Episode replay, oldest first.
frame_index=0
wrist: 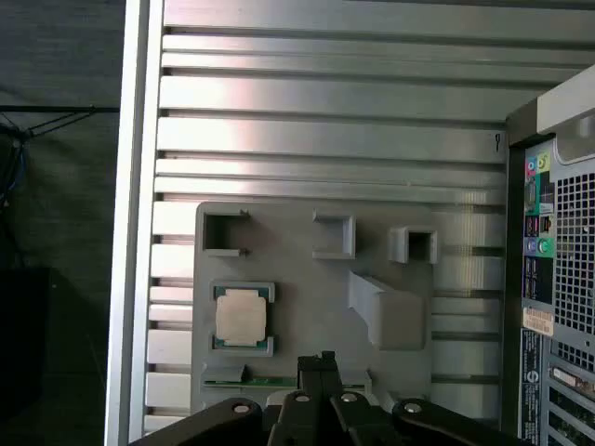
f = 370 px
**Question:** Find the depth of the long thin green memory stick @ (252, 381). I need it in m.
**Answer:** Approx. 0.318 metres

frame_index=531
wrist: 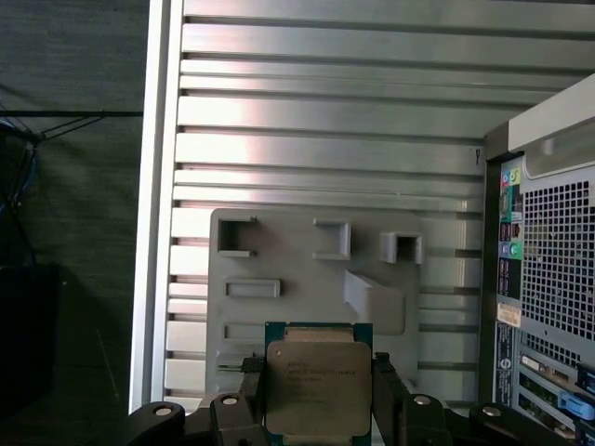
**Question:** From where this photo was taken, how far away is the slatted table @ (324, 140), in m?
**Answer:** Approx. 0.392 metres

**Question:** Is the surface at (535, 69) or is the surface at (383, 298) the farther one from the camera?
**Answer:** The surface at (535, 69)

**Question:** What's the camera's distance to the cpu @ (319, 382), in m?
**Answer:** Approx. 0.150 metres

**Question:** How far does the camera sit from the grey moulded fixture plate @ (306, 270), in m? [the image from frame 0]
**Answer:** Approx. 0.336 metres

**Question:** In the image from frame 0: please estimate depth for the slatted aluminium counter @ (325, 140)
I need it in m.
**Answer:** Approx. 0.347 metres

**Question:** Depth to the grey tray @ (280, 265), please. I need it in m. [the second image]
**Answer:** Approx. 0.382 metres

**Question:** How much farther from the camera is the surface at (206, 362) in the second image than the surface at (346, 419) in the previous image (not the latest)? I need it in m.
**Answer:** 0.282 metres

